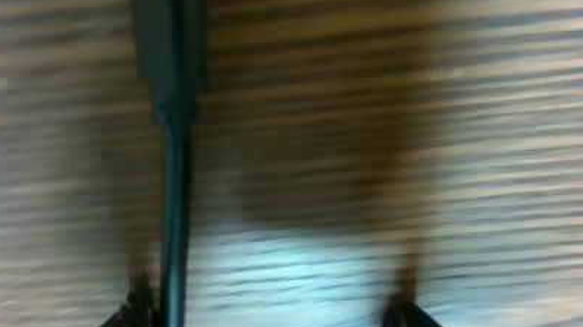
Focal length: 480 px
Prompt: I'd like to know the distance between the spot at (153, 181) and the spot at (445, 296).
(A) 6 centimeters
(B) 9 centimeters
Response: (A) 6 centimeters

Prompt: Need depth of the charger at pixel (172, 213) from the camera.
(A) 8 centimeters
(B) 23 centimeters
(C) 38 centimeters
(D) 14 centimeters
Response: (A) 8 centimeters

Prompt: How far from the camera would you say the spot at (144, 141) is?
(A) 24 centimeters
(B) 14 centimeters
(C) 8 centimeters
Response: (C) 8 centimeters

Prompt: Looking at this photo, what's the depth of the spot at (272, 129)?
(A) 22 centimeters
(B) 13 centimeters
(C) 8 centimeters
Response: (C) 8 centimeters

Prompt: Would the spot at (551, 260) be more than 7 centimeters from the camera in this shot?
(A) No
(B) Yes
Response: (B) Yes

Prompt: I'm wondering how far the charger at pixel (172, 213) is from the spot at (551, 260).
(A) 1 centimeter
(B) 2 centimeters
(C) 4 centimeters
(D) 7 centimeters
Response: (D) 7 centimeters

